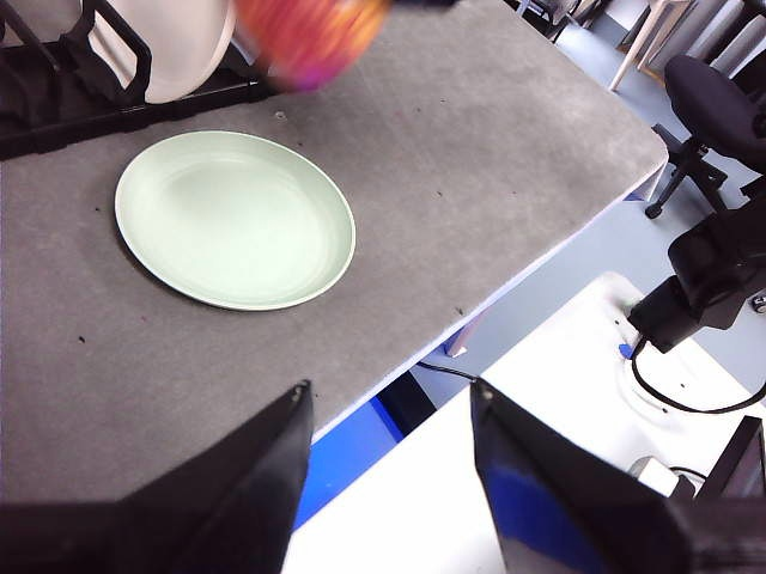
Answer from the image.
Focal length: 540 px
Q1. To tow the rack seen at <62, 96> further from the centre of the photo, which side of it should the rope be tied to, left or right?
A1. Left.

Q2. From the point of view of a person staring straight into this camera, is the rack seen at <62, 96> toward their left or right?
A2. Right.

